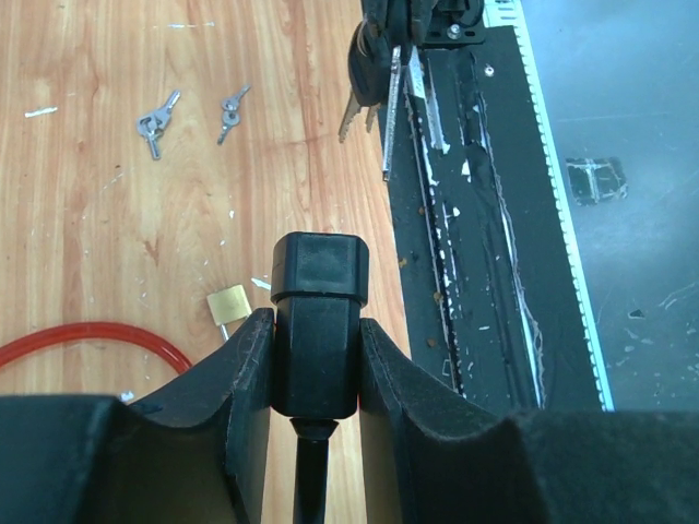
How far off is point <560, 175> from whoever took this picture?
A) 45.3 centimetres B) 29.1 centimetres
A
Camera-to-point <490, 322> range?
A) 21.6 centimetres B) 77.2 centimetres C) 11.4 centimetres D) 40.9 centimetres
D
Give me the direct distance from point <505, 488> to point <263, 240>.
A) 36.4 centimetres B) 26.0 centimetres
A
